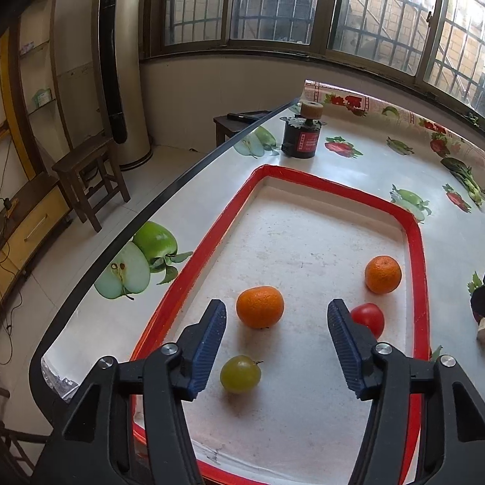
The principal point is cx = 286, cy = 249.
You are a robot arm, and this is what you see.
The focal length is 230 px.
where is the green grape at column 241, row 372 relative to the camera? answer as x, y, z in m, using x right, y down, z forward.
-0.022, 0.082, 0.130
